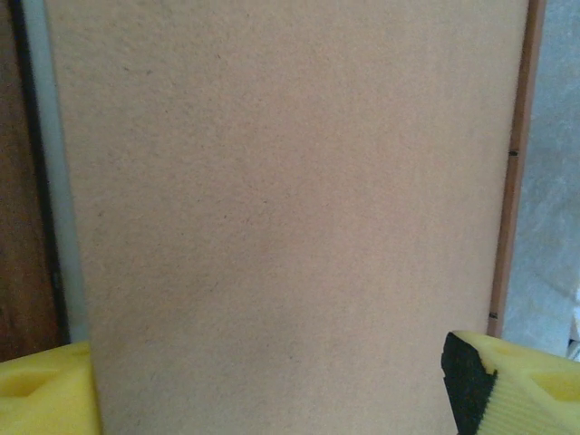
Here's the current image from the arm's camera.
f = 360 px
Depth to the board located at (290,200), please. 125 millimetres
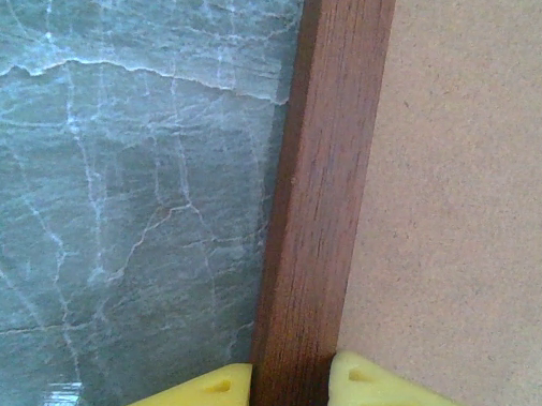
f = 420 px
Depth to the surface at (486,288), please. 107 millimetres
